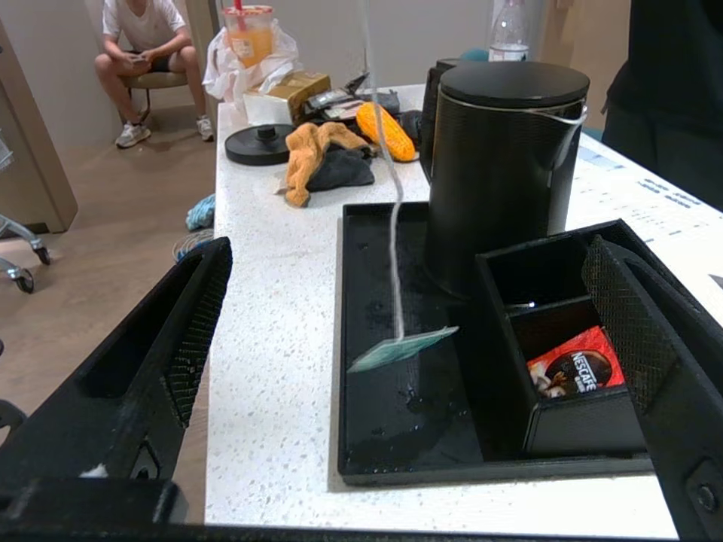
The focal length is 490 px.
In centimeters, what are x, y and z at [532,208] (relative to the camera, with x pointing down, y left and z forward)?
(-5.2, -14.2, 39.9)

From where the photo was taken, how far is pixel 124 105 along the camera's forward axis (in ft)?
10.51

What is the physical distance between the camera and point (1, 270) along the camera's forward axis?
84.68 inches

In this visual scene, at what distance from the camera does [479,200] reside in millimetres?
402

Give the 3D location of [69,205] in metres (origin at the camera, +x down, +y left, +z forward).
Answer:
(-0.324, 1.445, 2.434)

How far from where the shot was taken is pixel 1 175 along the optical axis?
7.009 ft

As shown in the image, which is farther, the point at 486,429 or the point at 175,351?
the point at 486,429

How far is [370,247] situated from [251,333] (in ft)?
0.56

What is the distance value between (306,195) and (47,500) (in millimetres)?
591

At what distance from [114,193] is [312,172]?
245.4 centimetres

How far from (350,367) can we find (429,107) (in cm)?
27.7

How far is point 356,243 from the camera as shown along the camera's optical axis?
1.823ft

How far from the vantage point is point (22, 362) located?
1660 mm

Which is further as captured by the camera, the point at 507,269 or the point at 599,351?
the point at 507,269

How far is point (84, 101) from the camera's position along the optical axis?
305.0 cm

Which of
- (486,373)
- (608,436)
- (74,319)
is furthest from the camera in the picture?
(74,319)

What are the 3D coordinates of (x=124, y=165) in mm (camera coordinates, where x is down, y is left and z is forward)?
(-659, 1468, 3047)

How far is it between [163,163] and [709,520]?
10.740 feet

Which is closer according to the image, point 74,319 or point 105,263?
point 74,319

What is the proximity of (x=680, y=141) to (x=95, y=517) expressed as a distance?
0.87 meters

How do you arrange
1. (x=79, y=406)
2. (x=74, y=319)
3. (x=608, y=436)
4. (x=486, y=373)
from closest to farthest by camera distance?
(x=79, y=406), (x=608, y=436), (x=486, y=373), (x=74, y=319)

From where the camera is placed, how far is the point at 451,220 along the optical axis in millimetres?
432

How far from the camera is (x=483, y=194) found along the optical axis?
398mm
